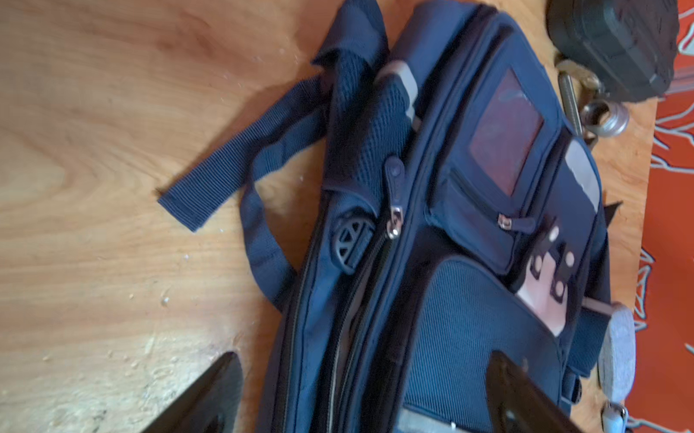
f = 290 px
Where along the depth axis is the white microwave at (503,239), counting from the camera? I can't find the white microwave in this picture.
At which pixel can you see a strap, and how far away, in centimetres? (228,177), 18.0 centimetres
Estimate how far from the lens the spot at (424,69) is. 18.6 centimetres
